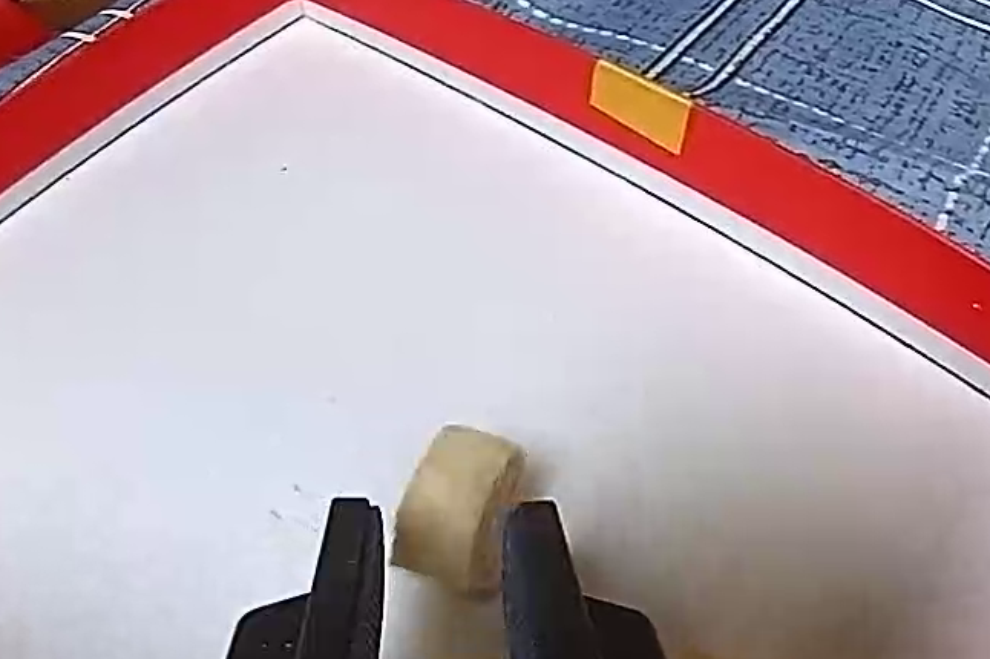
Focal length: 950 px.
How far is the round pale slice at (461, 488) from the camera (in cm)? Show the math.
True span ≈ 2.5 cm
Endpoints: (438, 582), (477, 427)
Apparent span = √((477 - 438)² + (582 - 427)²) = 160 px
Depth = focal length · true span / apparent span = 950 · 2.5 / 160 = 14.8 cm
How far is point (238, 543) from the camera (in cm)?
16.3
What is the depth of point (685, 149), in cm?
19.2
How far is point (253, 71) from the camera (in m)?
0.259
